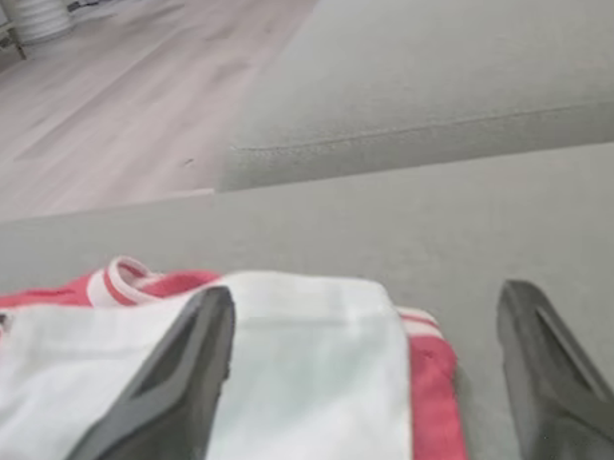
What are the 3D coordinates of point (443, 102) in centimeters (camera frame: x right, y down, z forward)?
(11.2, -10.4, 53.7)

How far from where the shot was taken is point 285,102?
2.002 ft

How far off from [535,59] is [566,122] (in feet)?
0.23

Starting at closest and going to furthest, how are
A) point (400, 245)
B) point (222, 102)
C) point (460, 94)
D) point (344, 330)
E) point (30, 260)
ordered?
point (344, 330), point (400, 245), point (30, 260), point (460, 94), point (222, 102)

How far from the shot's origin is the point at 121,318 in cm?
21.9

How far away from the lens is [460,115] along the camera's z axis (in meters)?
0.52

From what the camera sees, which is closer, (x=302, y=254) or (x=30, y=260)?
(x=302, y=254)

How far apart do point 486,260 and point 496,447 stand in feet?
0.32

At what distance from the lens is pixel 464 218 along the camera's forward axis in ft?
1.00

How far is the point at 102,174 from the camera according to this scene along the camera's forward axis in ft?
5.17

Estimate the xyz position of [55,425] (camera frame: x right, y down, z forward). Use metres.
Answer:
(-0.070, 0.055, 0.189)

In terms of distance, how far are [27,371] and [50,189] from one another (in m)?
1.45

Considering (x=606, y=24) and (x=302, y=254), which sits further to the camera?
(x=606, y=24)

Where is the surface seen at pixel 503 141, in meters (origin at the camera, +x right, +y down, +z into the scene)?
(0.154, -0.070, 0.512)

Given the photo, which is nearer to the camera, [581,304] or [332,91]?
[581,304]

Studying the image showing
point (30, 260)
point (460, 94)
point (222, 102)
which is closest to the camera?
point (30, 260)

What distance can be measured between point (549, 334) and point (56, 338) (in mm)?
167

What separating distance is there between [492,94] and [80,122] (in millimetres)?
1652

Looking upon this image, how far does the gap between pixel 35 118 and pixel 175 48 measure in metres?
0.59

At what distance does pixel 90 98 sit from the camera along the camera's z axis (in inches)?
85.41

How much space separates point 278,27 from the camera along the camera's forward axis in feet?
7.84

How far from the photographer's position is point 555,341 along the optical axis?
3.62 inches

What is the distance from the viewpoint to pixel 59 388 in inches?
7.84
